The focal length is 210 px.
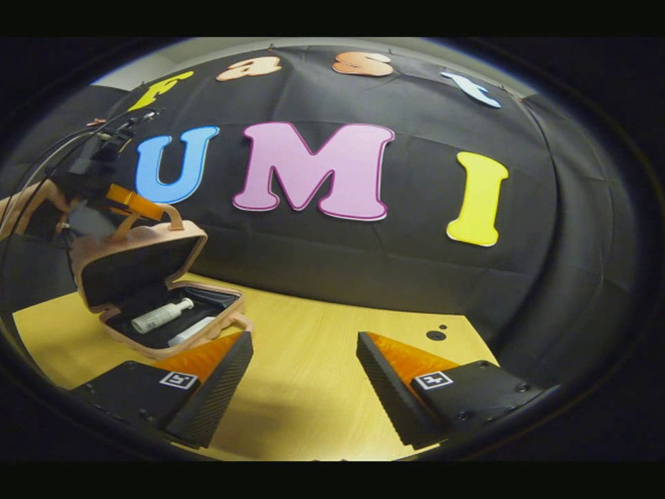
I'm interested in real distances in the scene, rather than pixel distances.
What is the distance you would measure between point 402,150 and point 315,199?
265 mm

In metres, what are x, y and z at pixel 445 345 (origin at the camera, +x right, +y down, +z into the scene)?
(0.327, 0.286, 0.452)

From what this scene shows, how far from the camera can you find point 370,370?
4.18 inches

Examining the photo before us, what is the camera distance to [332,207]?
49.2 cm

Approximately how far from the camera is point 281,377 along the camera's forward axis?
29.5 cm

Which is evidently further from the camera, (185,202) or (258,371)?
(185,202)

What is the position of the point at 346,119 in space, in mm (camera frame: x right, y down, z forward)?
(48, -365, 412)

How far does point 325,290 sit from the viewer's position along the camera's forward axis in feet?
1.925

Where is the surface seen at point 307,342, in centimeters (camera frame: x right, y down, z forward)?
(-4.9, 23.1, 41.7)

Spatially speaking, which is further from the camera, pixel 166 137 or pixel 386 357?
pixel 166 137

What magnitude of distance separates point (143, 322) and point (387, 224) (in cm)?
61.8

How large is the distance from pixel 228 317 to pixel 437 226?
22.11 inches

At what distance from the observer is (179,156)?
1.439 feet

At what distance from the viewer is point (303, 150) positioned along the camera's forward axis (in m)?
0.444

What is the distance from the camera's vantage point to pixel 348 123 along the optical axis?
1.362 feet

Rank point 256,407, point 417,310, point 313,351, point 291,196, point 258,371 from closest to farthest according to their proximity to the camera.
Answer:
point 256,407 < point 258,371 < point 313,351 < point 291,196 < point 417,310

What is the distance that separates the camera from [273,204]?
1.625 ft

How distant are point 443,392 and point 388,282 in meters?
0.522

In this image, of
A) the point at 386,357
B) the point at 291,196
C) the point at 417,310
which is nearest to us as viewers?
the point at 386,357

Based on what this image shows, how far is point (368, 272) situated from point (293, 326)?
0.829 feet

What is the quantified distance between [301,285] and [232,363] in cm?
50.3

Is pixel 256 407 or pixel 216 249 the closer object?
pixel 256 407

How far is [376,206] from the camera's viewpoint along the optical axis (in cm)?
48.5
